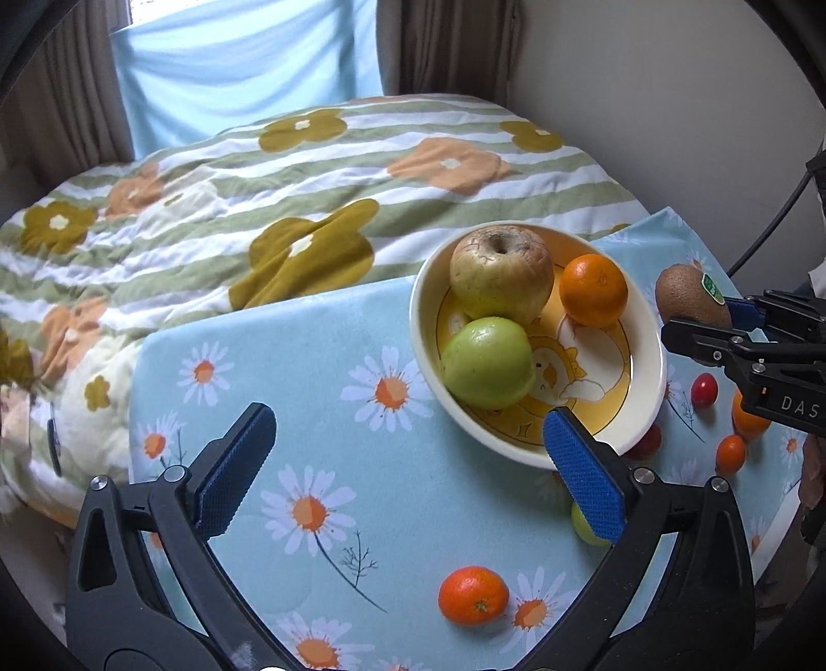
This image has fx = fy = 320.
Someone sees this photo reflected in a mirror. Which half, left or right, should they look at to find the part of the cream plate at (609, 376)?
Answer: left
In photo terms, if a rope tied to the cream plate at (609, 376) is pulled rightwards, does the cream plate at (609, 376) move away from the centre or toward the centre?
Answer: away from the centre
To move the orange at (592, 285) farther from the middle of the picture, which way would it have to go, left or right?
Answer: right
